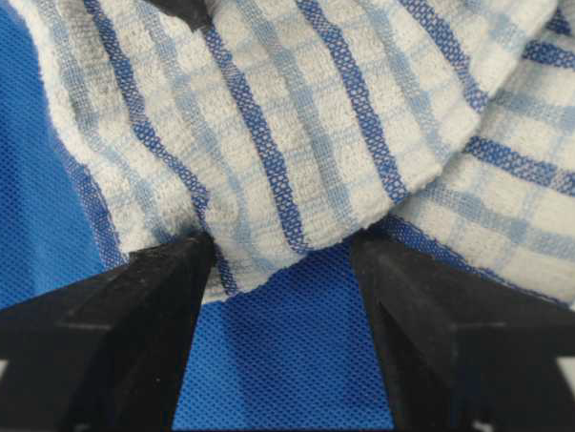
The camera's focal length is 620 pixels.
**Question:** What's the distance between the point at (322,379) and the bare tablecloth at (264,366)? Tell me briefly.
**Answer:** Looks like 1.6 cm.

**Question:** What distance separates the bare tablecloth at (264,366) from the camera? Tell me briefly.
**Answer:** It's about 16.8 cm away.

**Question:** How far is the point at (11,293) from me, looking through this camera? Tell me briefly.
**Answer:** Roughly 17.4 cm.

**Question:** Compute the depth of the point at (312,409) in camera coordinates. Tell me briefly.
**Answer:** Maybe 16.6 cm.

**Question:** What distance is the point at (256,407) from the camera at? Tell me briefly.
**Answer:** The point at (256,407) sits about 16.7 cm away.

